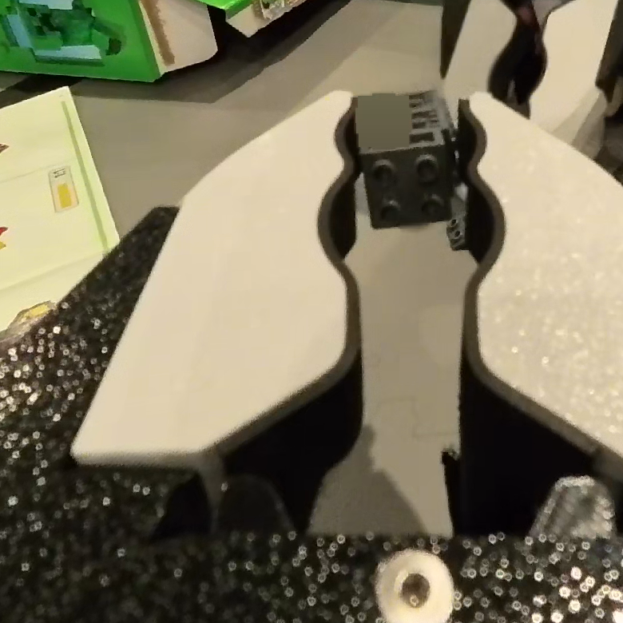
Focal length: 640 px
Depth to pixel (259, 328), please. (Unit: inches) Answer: 3.2 inches
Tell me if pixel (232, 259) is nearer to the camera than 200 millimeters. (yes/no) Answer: yes
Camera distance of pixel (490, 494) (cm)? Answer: 18.2 centimeters
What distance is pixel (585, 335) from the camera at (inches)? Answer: 2.9 inches
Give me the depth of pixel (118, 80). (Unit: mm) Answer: 436 millimeters
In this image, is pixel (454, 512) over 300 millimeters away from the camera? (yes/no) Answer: no
